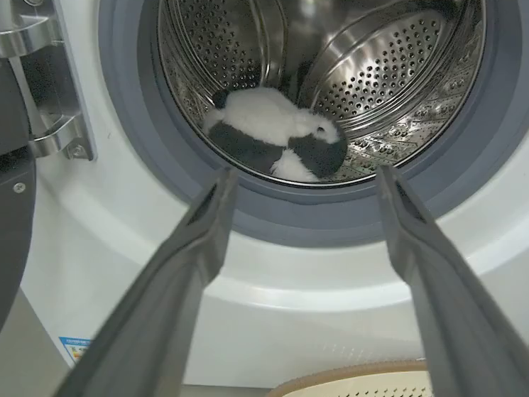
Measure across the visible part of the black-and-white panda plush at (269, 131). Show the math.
Real size ≈ 19.7 cm
Edge pixels: (213, 101), (338, 169)
Size in pixels = √((338 − 213)² + (169 − 101)²) = 142 px
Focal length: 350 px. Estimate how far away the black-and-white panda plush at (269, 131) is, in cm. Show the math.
Distance from the camera = focal length × real size ÷ size in pixels = 350 × 19.7 ÷ 142 = 48.6 cm
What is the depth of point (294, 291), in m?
0.389
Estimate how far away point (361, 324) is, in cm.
40.0
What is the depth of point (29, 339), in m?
0.537
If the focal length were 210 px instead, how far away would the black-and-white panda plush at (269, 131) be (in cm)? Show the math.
Distance from the camera = focal length × real size ÷ size in pixels = 210 × 19.7 ÷ 142 = 29.1 cm
